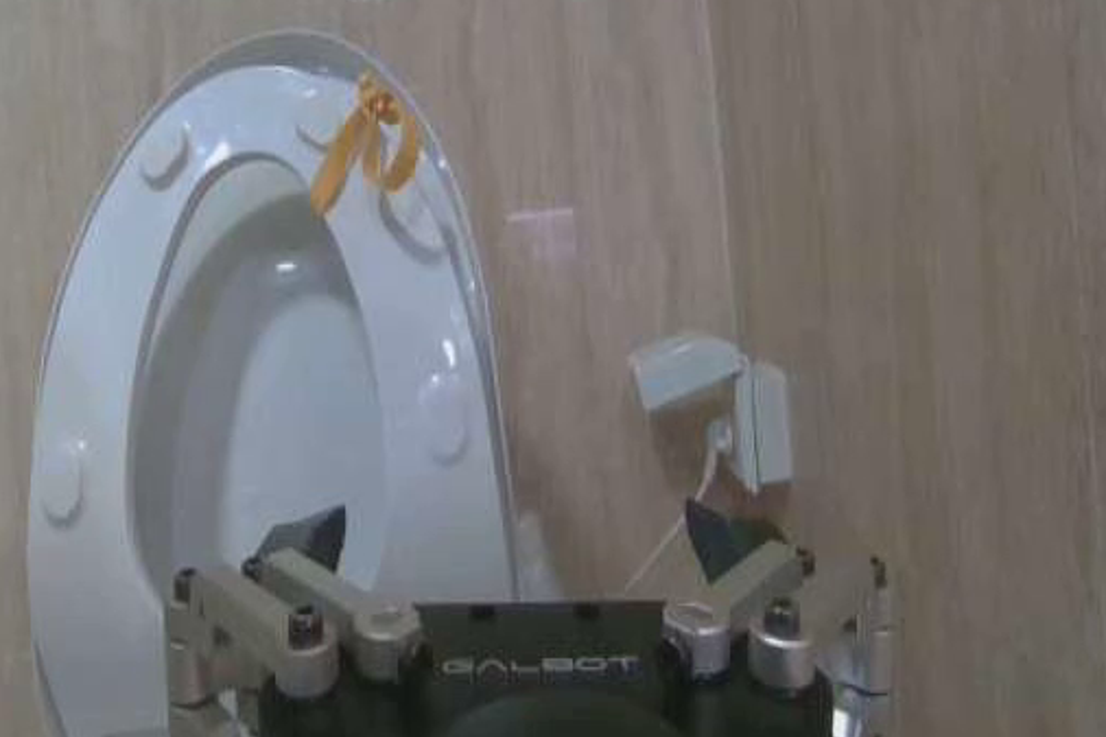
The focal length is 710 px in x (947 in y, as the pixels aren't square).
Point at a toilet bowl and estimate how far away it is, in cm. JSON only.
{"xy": [263, 359], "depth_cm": 63.8}
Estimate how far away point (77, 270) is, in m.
0.58
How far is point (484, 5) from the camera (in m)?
0.90
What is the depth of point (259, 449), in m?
0.63
